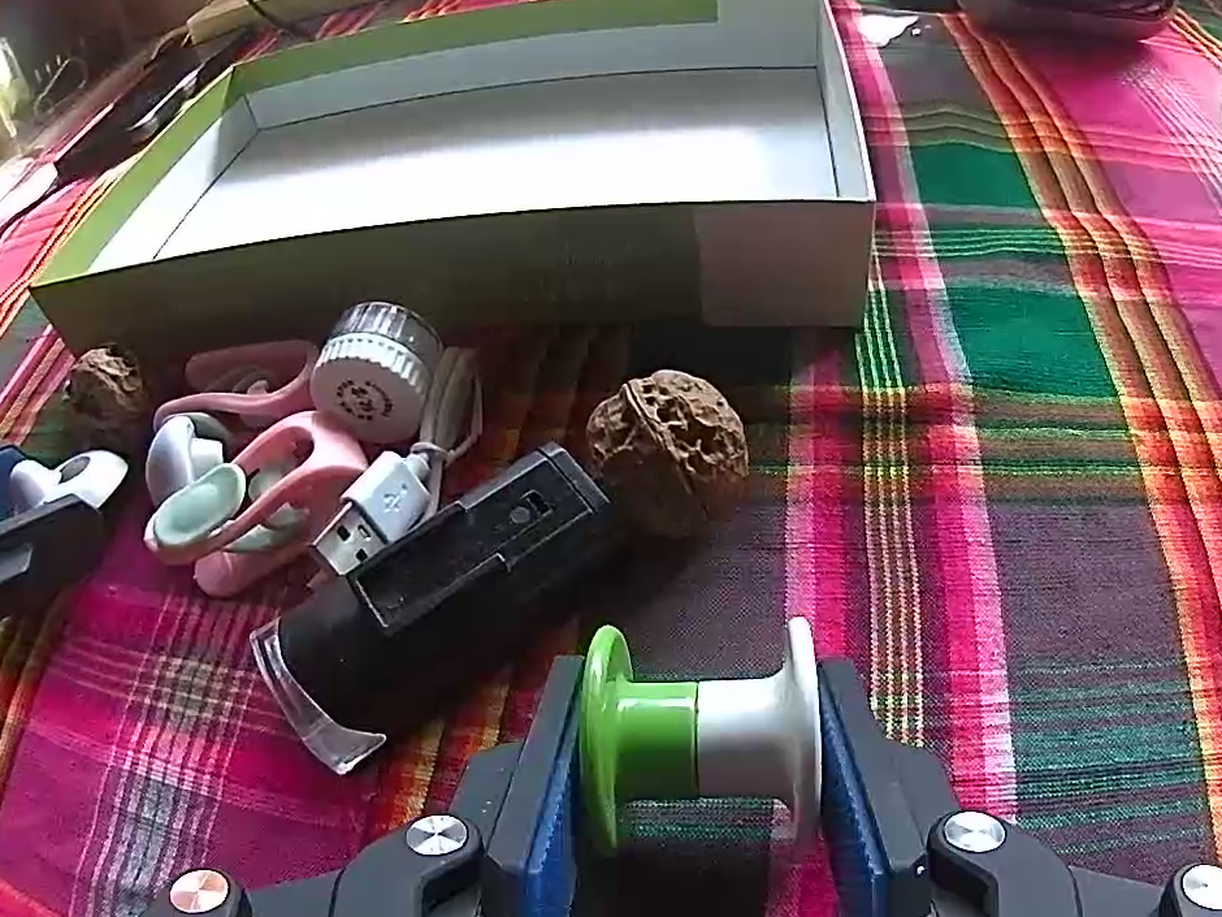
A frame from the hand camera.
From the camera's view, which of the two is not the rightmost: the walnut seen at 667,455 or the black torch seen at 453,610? the black torch
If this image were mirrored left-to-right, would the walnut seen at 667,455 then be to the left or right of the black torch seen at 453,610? left
